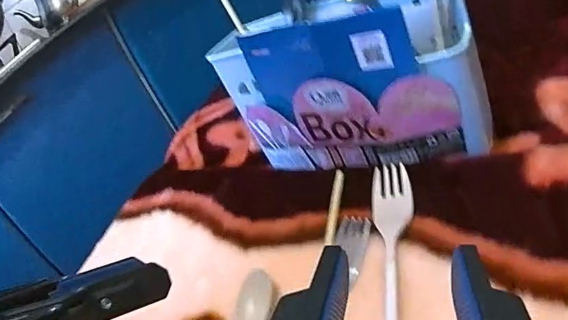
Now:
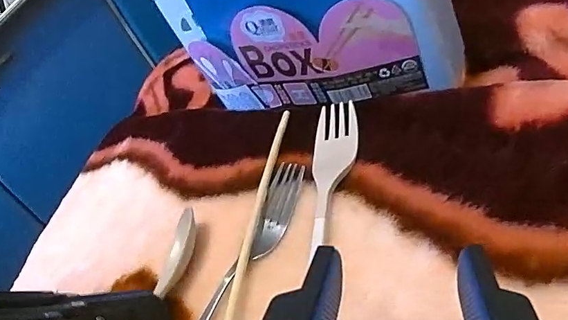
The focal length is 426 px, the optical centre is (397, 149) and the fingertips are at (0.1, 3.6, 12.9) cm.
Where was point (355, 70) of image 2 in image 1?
[406, 138]
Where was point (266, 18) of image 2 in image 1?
[331, 90]
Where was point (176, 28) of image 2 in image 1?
[233, 90]
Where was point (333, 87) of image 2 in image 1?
[384, 151]
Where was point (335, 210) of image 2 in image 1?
[401, 257]
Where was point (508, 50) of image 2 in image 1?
[529, 118]
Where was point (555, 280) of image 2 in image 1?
out of view
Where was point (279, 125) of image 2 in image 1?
[335, 183]
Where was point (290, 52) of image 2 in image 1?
[350, 121]
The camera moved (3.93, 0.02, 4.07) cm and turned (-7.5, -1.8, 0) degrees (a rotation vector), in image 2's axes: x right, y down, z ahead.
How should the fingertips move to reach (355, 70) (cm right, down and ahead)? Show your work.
Match in image 1: (406, 138)
Lens distortion: small
With the camera's turn undone = (406, 138) rotated by (7.5, 1.8, 0) degrees = (420, 82)
Shift in x = 420 - 355 = 65 px
Pixels from centre = 420 - 397 = 23 px
Depth = (focal length * move right - pixels from centre * move ahead) / shift = (426 * 3.93 - 23 * 4.07) / 65 = (1674.18 - 93.61) / 65 = 1580.57 / 65 = 24.3 cm
Right of the camera = (x - centre x) * depth / focal length = (355 - 397) * 24.3 / 426 = -2.4 cm
Down from the camera = (y - centre y) * depth / focal length = (70 - 149) * 24.3 / 426 = -4.5 cm
Offset = (right, down, depth) - fingertips = (-2.4, -4.5, 24.3) - (0.1, 3.6, 12.9) = (-2.5, -8.1, 11.4) cm
Is that point where the fingertips would close? no
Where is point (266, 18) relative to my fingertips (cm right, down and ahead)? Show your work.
Match in image 1: (331, 90)
Lens distortion: too large to triangulate
Depth ≈ 21.9 cm
Right of the camera ≈ -7.2 cm
Down from the camera ≈ -7.2 cm
Offset = (right, down, depth) - fingertips = (-7.2, -7.2, 21.9) - (0.1, 3.6, 12.9) = (-7.3, -10.8, 9.0) cm
Is that point where the fingertips would close? no
